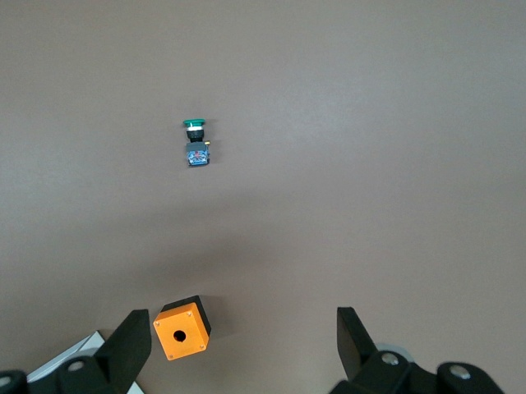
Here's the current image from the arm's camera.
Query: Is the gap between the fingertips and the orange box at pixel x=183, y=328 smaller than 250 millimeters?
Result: no
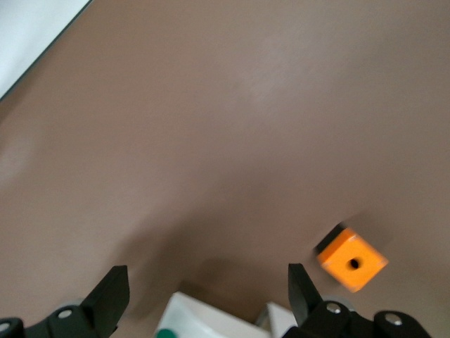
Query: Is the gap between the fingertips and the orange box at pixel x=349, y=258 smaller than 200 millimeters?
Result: no
